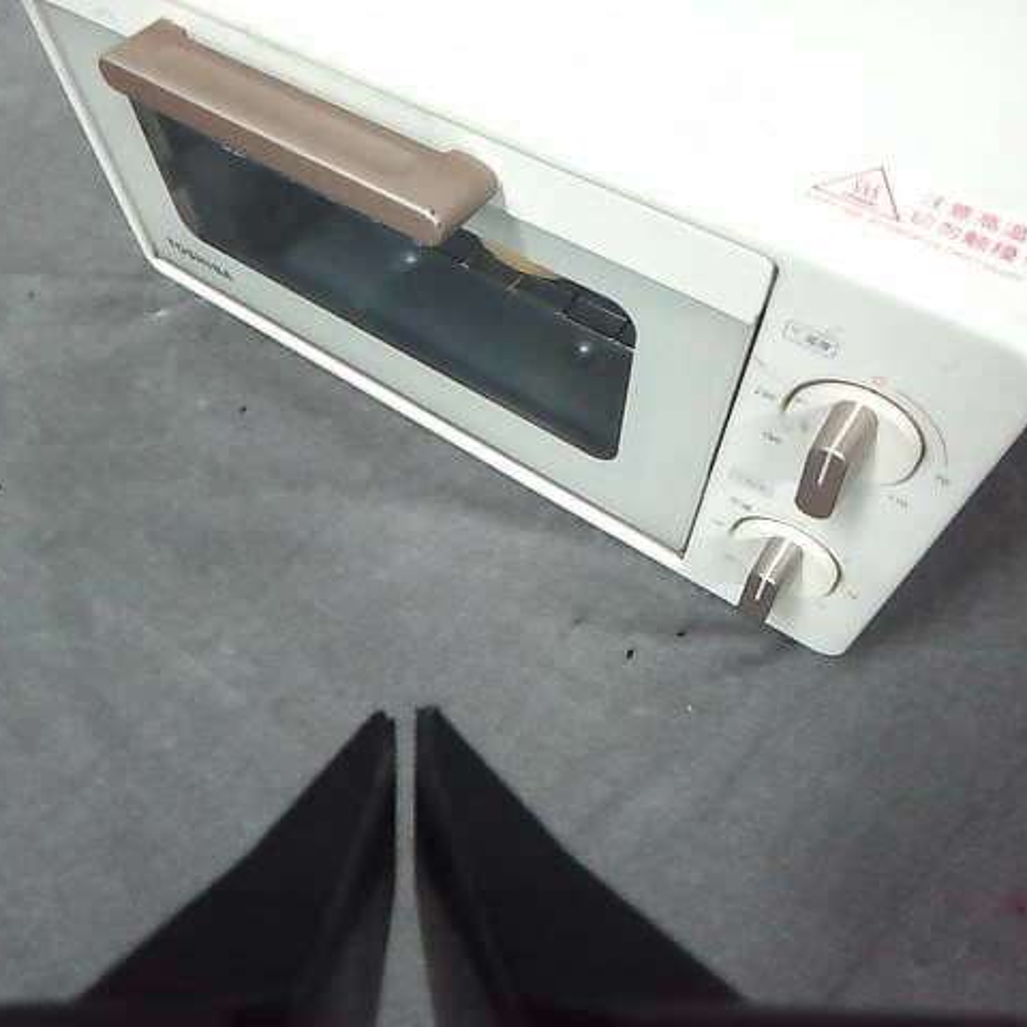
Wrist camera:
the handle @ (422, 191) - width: 0.025 m
